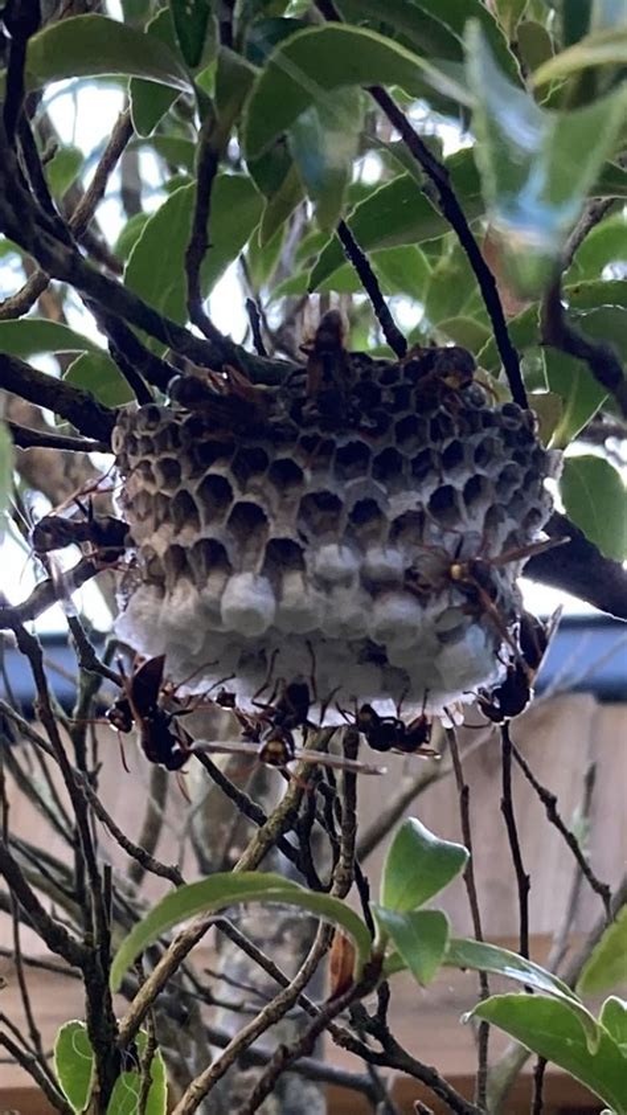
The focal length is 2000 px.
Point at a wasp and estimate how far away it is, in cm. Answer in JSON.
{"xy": [520, 671], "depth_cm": 34.4}
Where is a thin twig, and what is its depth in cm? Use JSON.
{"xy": [472, 908], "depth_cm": 41.5}
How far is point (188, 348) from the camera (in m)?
0.328
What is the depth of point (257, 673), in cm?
33.1
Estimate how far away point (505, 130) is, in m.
0.240
